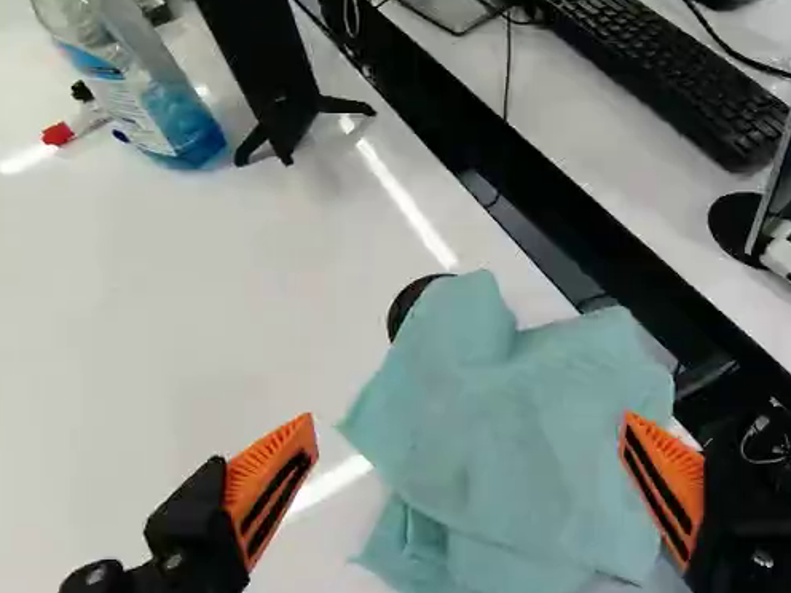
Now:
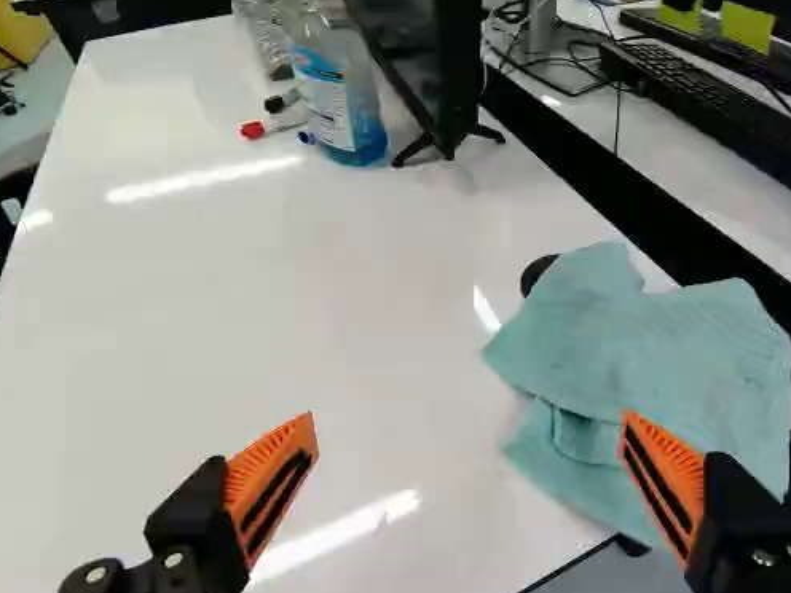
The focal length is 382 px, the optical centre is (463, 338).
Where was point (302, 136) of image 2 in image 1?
[116, 134]
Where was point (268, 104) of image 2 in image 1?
[75, 91]
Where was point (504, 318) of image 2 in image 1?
[366, 375]
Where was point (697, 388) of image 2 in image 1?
[562, 466]
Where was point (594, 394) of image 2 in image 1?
[445, 495]
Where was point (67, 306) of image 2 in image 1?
out of view
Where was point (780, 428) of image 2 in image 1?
hidden
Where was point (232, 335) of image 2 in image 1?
[45, 444]
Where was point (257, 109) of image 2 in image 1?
[63, 99]
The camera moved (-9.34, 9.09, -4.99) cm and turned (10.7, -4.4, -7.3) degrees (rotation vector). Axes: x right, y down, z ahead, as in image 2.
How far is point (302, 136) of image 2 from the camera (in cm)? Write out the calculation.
Match in image 1: (116, 134)
Lens distortion: too large to triangulate
Estimated depth: about 50.5 cm
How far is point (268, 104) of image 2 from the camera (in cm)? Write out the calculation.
Match in image 1: (75, 91)
Lens distortion: too large to triangulate
Estimated depth: about 55.1 cm
